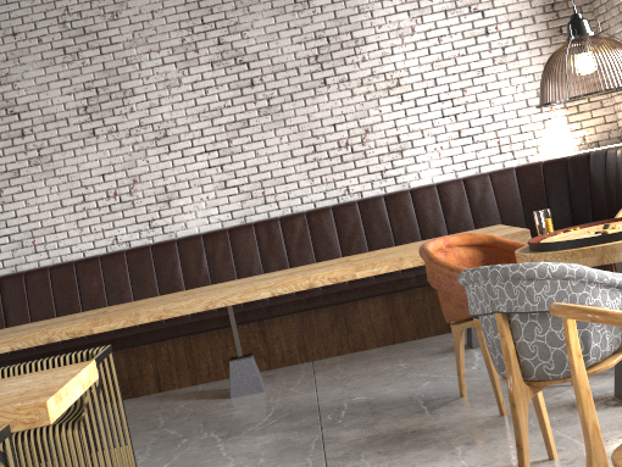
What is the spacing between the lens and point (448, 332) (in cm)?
848

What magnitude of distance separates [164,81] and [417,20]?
88.9 inches

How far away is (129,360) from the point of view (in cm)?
844

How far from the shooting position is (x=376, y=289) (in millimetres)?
8419

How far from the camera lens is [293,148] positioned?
9375 millimetres

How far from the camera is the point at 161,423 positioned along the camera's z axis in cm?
718

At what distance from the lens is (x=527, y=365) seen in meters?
4.10

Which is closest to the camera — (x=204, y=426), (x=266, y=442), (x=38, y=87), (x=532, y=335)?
(x=532, y=335)

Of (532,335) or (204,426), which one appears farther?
(204,426)

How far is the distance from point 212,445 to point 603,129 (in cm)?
490

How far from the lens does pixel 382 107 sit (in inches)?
369

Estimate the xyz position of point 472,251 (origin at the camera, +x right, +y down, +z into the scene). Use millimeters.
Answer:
(899, 100, 6141)

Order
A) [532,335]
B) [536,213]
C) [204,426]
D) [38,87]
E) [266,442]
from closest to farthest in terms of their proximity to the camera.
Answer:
1. [532,335]
2. [536,213]
3. [266,442]
4. [204,426]
5. [38,87]

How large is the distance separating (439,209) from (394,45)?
153 cm

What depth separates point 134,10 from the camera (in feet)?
30.5

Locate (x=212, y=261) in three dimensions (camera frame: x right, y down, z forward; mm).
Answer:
(-810, 230, 8890)

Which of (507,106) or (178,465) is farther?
(507,106)

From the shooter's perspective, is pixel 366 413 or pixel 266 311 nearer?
pixel 366 413

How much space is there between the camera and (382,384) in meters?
7.00

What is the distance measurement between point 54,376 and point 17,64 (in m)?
5.27

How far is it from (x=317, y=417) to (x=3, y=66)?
15.5ft

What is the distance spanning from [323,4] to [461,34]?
1215 mm

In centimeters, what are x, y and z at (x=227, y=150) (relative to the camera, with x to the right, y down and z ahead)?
(-73, -72, 937)
